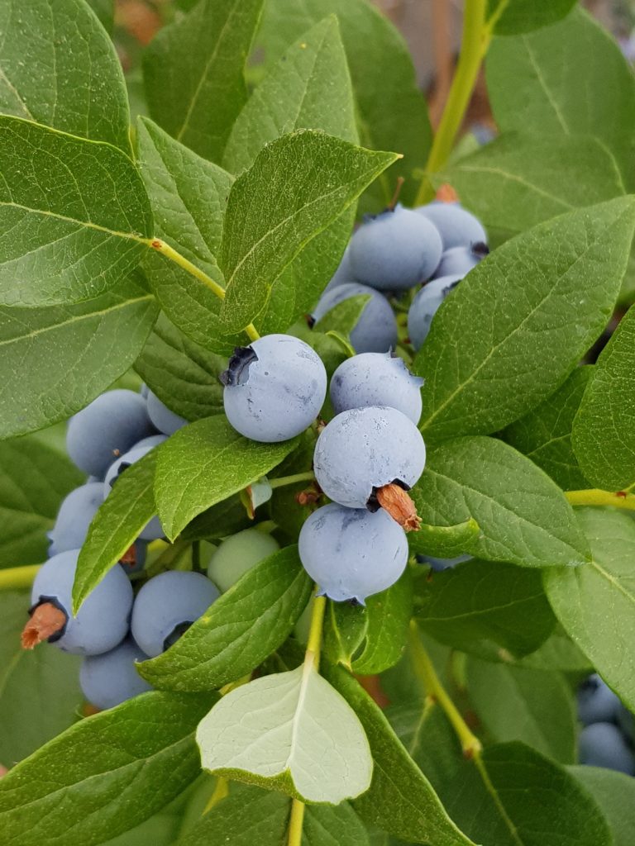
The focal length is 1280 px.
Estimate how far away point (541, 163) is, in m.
0.276
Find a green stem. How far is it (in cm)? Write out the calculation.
Pixel: (441, 695)
Opposite edges: (411, 620), (475, 755)
Size in the image = sqrt((475 - 411)^2 + (755 - 620)^2) = 149 px
Real size: about 3.1 cm
Distance from the camera = focal length * real size / size in the image = 1280 * 3.1 / 149 = 26.6 cm
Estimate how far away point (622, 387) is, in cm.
19.4
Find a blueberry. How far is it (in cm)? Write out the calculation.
Pixel: (367, 454)
Opposite edges: (316, 476), (420, 432)
Size in the image = sqrt((420 - 316)^2 + (476 - 432)^2) = 113 px
Real size: about 1.5 cm
Distance from the camera = focal length * real size / size in the image = 1280 * 1.5 / 113 = 17.0 cm
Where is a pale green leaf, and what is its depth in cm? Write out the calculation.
Pixel: (288, 737)
Opposite edges: (207, 716), (371, 759)
Size in the image = sqrt((371 - 207)^2 + (759 - 716)^2) = 170 px
Real size: about 2.3 cm
Distance from the camera = focal length * real size / size in the image = 1280 * 2.3 / 170 = 17.3 cm
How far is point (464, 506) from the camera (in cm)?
19.2
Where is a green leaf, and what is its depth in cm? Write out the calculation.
Pixel: (185, 233)
Opposite edges: (155, 125), (206, 348)
Size in the image = sqrt((206 - 155)^2 + (348 - 125)^2) = 229 px
Real size: about 3.5 cm
Distance from the camera = focal length * real size / size in the image = 1280 * 3.5 / 229 = 19.6 cm
